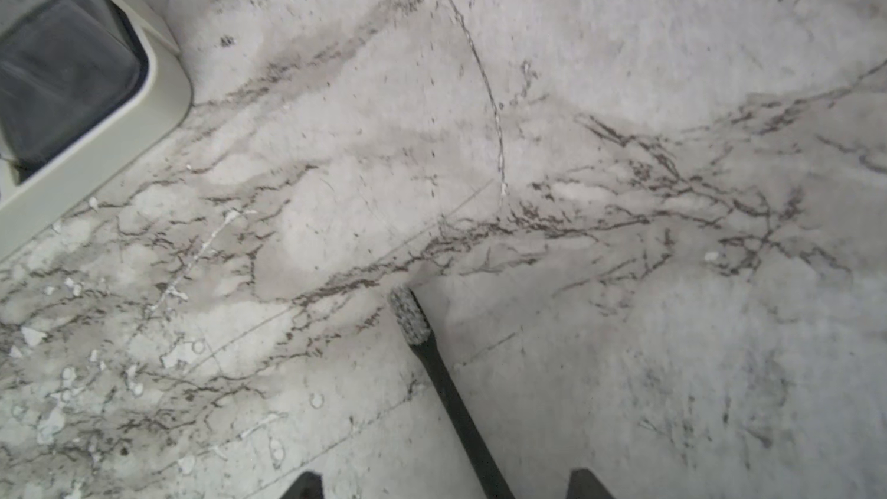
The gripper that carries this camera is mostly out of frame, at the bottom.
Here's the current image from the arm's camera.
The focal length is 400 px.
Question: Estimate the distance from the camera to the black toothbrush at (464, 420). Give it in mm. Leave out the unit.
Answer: 135

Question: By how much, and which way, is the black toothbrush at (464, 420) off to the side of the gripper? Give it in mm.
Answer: 6 right

